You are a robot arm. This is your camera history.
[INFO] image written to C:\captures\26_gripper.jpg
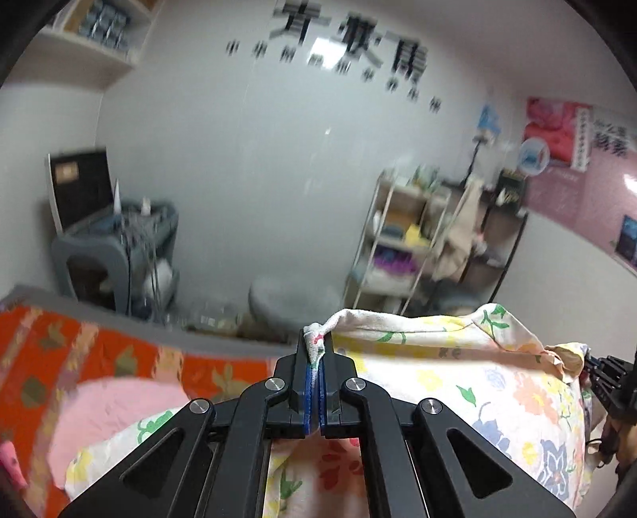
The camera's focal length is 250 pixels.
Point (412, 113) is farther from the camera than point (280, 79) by 0.137 m.
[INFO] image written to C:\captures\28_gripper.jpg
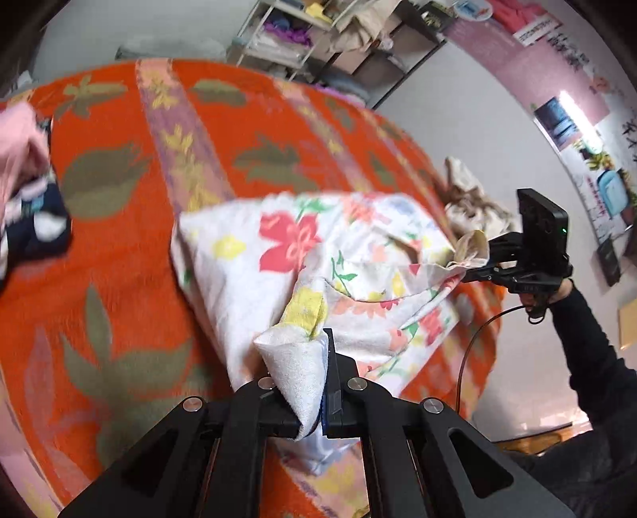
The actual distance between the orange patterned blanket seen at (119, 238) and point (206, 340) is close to 0.093 m.
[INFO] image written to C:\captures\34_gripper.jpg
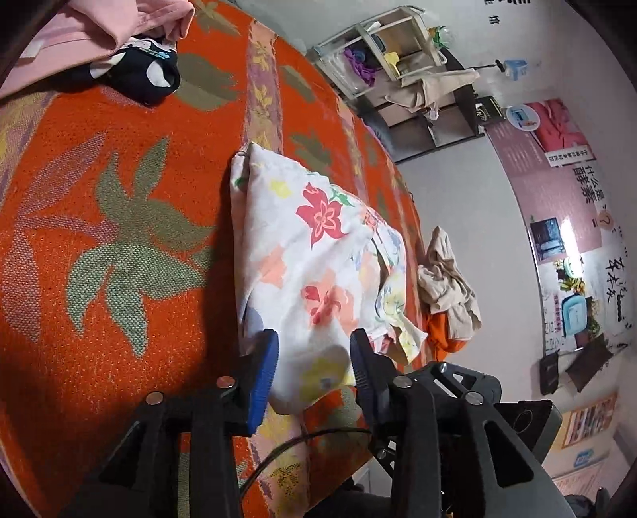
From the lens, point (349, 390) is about 0.243 m away.
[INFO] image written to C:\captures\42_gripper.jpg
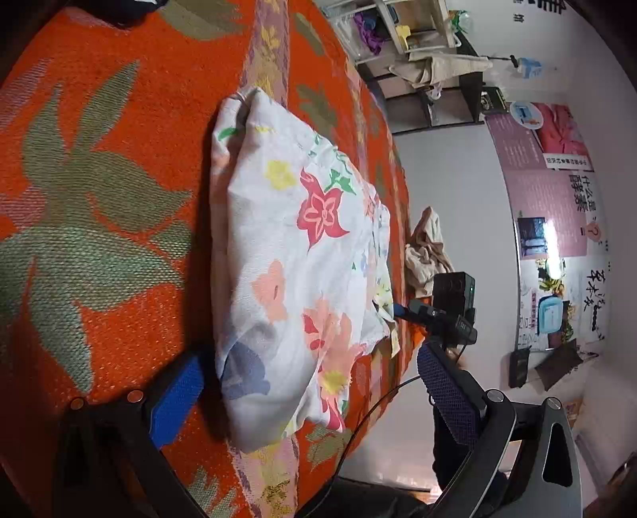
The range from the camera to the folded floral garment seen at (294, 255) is 0.118 m.
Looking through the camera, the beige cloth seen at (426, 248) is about 0.633 m away.
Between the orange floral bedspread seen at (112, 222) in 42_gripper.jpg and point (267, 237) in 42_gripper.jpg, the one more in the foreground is the orange floral bedspread seen at (112, 222) in 42_gripper.jpg.
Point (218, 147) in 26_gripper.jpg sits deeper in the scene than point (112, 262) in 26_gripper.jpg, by 0.420 m.
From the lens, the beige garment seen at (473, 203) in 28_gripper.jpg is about 0.510 m away.
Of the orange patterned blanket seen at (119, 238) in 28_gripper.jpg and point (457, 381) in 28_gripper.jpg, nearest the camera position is the orange patterned blanket seen at (119, 238) in 28_gripper.jpg.
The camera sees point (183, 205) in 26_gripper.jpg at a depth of 0.989 m.
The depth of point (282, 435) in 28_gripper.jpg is 0.066 m.
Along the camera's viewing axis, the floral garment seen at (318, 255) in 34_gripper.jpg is 0.181 m out.
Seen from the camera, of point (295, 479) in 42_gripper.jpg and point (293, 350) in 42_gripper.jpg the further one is point (295, 479) in 42_gripper.jpg.
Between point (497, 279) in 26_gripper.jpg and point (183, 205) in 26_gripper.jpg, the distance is 1.799 m.
